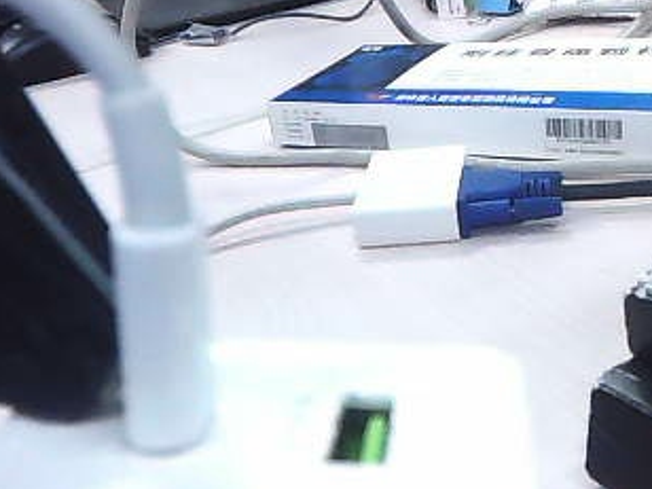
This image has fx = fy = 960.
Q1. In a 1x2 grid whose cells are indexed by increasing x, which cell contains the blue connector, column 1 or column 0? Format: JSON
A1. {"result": "column 1"}

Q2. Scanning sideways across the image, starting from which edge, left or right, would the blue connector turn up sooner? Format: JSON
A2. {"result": "right"}

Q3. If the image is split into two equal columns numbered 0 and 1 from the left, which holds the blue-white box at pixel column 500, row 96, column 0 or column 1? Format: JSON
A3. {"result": "column 1"}

